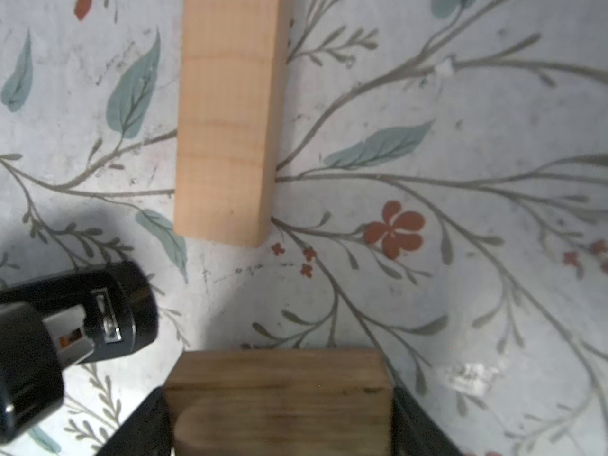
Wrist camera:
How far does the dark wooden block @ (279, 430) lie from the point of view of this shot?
~8.4 cm
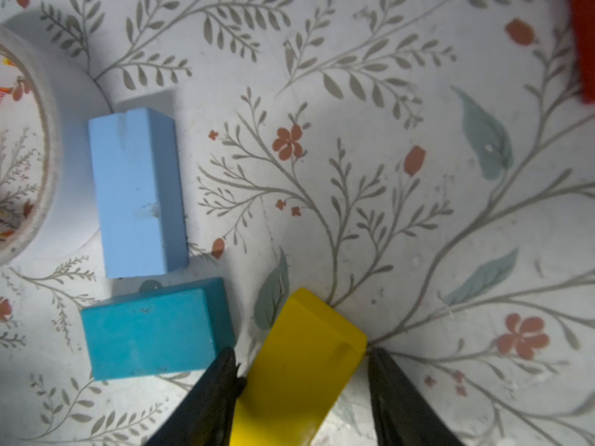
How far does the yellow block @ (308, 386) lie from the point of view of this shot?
~8.4 cm
